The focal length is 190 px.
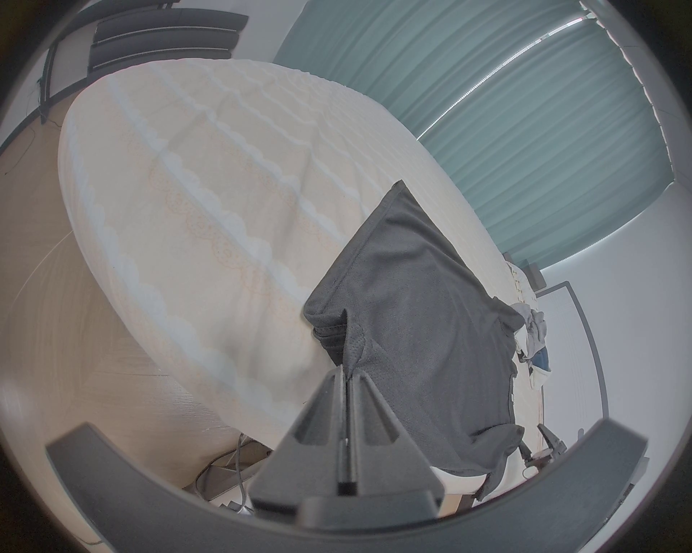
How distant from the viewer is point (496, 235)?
141.1 cm

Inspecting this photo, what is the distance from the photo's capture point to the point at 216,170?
12.8cm

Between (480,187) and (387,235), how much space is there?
5.184 feet

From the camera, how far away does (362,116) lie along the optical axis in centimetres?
47.4

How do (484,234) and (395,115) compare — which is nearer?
(484,234)

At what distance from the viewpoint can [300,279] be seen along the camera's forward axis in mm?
144

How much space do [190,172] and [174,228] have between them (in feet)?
0.181

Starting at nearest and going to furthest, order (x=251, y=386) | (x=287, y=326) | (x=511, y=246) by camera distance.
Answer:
(x=251, y=386)
(x=287, y=326)
(x=511, y=246)

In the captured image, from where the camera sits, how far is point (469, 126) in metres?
0.981

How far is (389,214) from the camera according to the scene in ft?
0.847

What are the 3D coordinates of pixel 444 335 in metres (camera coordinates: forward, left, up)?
(0.223, -0.130, -0.077)

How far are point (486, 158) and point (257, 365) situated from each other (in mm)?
1766

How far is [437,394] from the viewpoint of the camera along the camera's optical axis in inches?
6.80

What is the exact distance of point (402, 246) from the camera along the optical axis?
0.799 feet

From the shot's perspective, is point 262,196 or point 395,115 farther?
point 395,115

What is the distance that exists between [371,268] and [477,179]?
163.1cm

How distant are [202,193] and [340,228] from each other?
5.19 inches

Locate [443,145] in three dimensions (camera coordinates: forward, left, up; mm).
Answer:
(1157, -758, 1012)

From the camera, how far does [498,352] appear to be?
353 mm

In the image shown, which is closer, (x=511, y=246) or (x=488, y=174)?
(x=488, y=174)

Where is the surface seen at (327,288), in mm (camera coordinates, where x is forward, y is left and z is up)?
(152, 15, -9)

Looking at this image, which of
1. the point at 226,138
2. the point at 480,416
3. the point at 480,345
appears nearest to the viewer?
the point at 226,138

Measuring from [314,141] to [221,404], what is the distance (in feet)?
1.037
